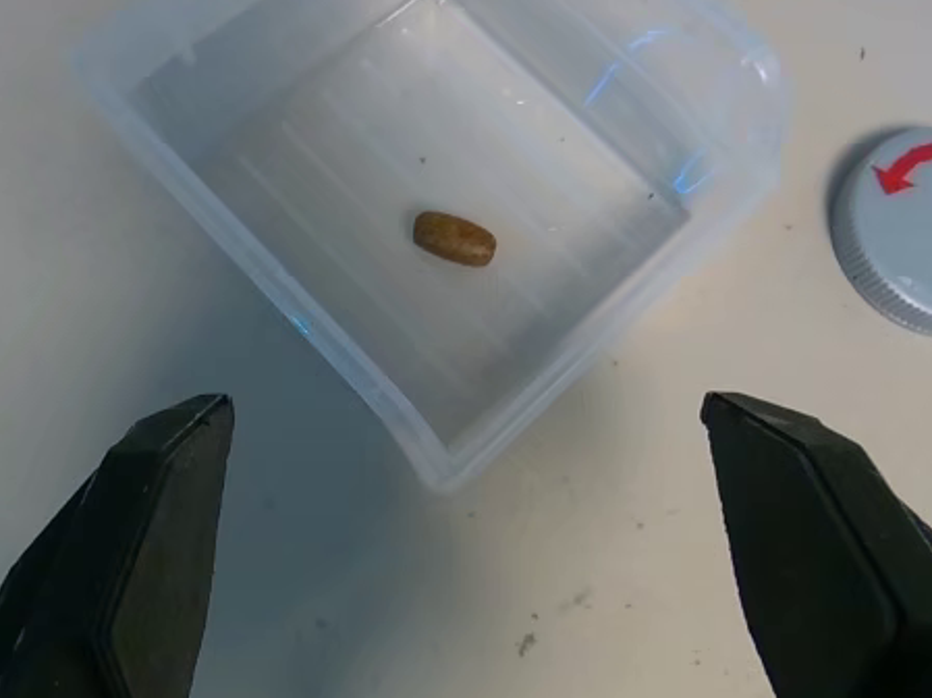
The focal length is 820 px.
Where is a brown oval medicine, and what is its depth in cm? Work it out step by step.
Pixel: (455, 242)
Opposite edges: (414, 226), (495, 253)
Span in pixels = √((495 − 414)² + (253 − 226)²) = 85 px
Real span ≈ 1.9 cm
Depth = focal length × real span / span in pixels = 820 × 1.9 / 85 = 18.3 cm
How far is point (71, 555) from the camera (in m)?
0.085
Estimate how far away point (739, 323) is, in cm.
19.3
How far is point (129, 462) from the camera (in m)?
0.099
